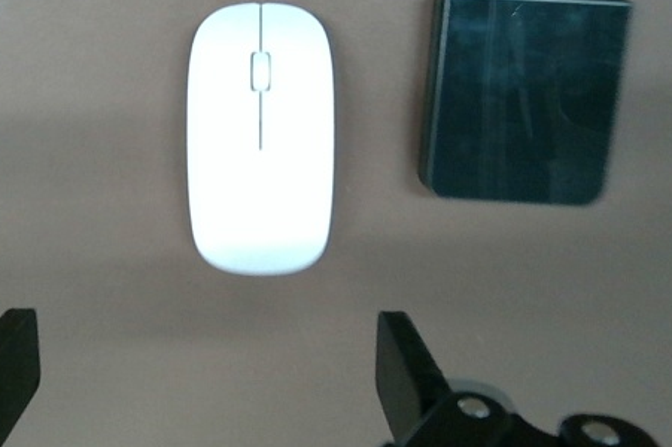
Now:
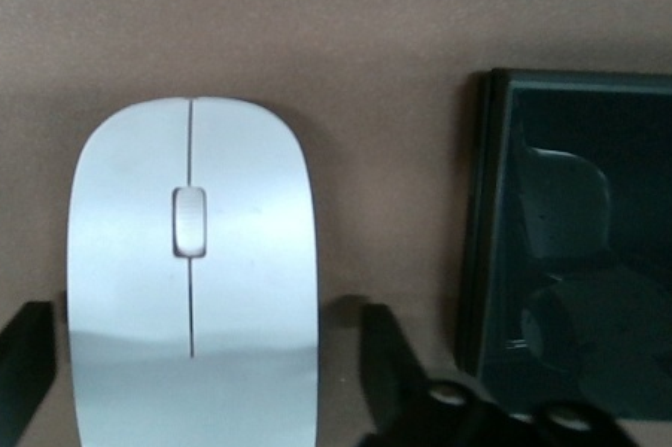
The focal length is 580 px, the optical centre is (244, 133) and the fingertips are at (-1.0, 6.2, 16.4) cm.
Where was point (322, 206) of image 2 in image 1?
[337, 74]
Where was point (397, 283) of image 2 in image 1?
[382, 123]
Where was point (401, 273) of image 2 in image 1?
[385, 117]
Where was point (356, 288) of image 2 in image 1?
[358, 127]
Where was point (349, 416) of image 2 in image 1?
[351, 212]
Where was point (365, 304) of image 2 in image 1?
[363, 138]
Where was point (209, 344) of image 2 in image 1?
[270, 142]
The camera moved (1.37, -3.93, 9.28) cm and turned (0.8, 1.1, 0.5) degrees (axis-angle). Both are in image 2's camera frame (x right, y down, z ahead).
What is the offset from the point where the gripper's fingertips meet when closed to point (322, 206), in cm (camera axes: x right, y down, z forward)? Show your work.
Same point in image 1: (337, 74)
Lens distortion: small
Corrected for the turn = (337, 74) rotated by (-0.8, -1.1, -0.5) degrees = (325, 82)
Disparity in y = 82 - 206 = -124 px
Pixels from centre = 82 - 133 = -51 px
Depth = (focal length * move down - pixels from centre * move ahead) / disparity = (580 * (-3.93) - (-51) * 9.28) / (-124) = (-2279.4 - (-473.28)) / (-124) = -1806.12 / (-124) = 14.6 cm
Right of the camera = (x - centre x) * depth / focal length = (322 - 244) * 14.6 / 580 = 2.0 cm
Down from the camera = (y - centre y) * depth / focal length = (206 - 133) * 14.6 / 580 = 1.8 cm
Offset = (right, down, depth) - fingertips = (2.0, 1.8, 14.6) - (-1.0, 6.2, 16.4) = (3.0, -4.4, -1.8) cm
Between the fingers? no
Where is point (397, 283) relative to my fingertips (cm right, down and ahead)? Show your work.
Same point in image 1: (382, 123)
Lens distortion: small
Corrected for the turn = (382, 123) rotated by (-0.8, -1.1, -0.5) degrees = (370, 130)
Disparity in y = 130 - 283 = -153 px
Pixels from centre = 130 - 133 = -3 px
Depth = (focal length * move down - pixels from centre * move ahead) / disparity = (580 * (-3.93) - (-3) * 9.28) / (-153) = (-2279.4 - (-27.84)) / (-153) = -2251.56 / (-153) = 14.7 cm
Right of the camera = (x - centre x) * depth / focal length = (397 - 244) * 14.7 / 580 = 3.9 cm
Down from the camera = (y - centre y) * depth / focal length = (283 - 133) * 14.7 / 580 = 3.8 cm
Offset = (right, down, depth) - fingertips = (3.9, 3.8, 14.7) - (-1.0, 6.2, 16.4) = (4.9, -2.4, -1.7) cm
Between the fingers? no
